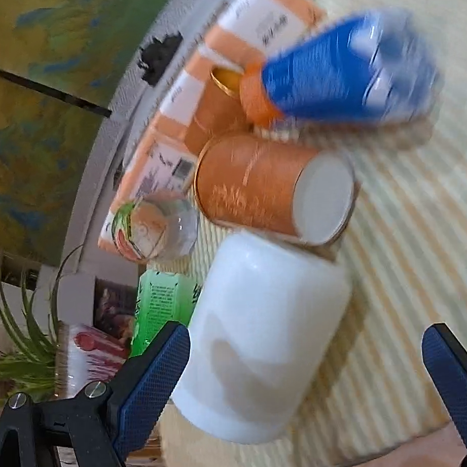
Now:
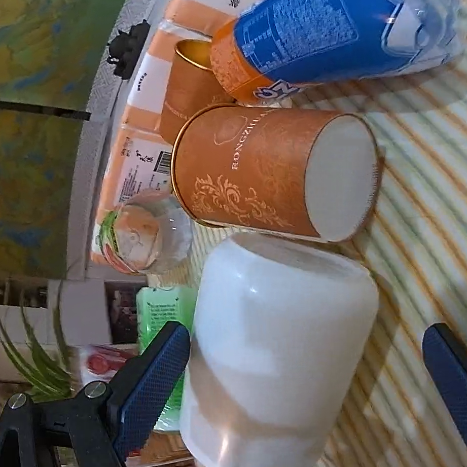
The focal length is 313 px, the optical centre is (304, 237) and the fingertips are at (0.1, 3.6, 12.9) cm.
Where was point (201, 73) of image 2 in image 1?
[229, 99]
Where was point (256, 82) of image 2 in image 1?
[272, 114]
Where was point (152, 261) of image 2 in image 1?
[156, 255]
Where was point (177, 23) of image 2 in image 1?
[215, 50]
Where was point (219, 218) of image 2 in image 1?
[228, 219]
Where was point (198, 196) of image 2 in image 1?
[214, 199]
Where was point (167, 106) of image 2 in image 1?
[195, 121]
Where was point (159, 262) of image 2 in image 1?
[162, 256]
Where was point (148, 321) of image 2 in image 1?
[147, 300]
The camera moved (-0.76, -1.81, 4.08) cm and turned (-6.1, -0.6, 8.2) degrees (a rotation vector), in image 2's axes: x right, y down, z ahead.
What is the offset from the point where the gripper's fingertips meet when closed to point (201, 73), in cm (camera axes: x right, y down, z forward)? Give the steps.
Same point in image 1: (229, 99)
Lens distortion: too large to triangulate
Depth by eye ≈ 20.3 cm
Right of the camera ≈ -7.7 cm
Down from the camera ≈ -12.3 cm
Offset = (right, down, depth) - fingertips = (-7.7, -12.3, 20.3) - (0.1, 3.6, 12.9) = (-7.8, -15.9, 7.4) cm
Between the fingers? no
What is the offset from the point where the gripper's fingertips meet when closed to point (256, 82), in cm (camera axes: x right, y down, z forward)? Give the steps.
Same point in image 1: (272, 114)
Lens distortion: too large to triangulate
Depth by eye ≈ 15.0 cm
Right of the camera ≈ -2.6 cm
Down from the camera ≈ -8.2 cm
Offset = (right, down, depth) - fingertips = (-2.6, -8.2, 15.0) - (0.1, 3.6, 12.9) = (-2.7, -11.8, 2.1) cm
Between the fingers? no
